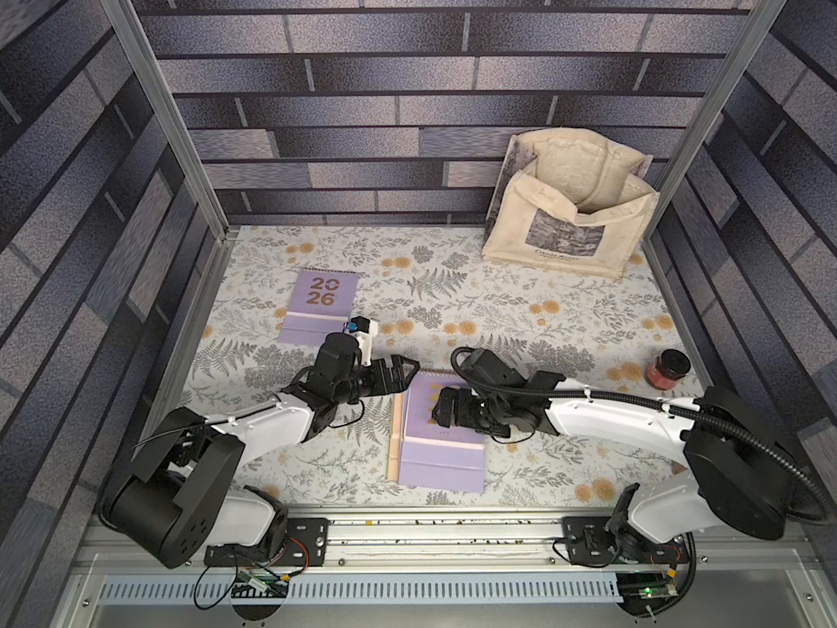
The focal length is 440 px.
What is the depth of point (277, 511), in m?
0.65
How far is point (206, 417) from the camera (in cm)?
50.2
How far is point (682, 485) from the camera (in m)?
0.55
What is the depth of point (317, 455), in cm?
85.1
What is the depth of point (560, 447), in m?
0.86
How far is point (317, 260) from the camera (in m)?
1.16
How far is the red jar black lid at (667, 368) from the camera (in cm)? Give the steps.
Edge pixels: (651, 385), (683, 352)
Actual span: about 9.4 cm
Span in the image = sqrt((683 - 651)^2 + (385 - 352)^2) = 46 px
Depth = focal length * actual span / span in the image = 440 * 9.4 / 46 = 89.9 cm
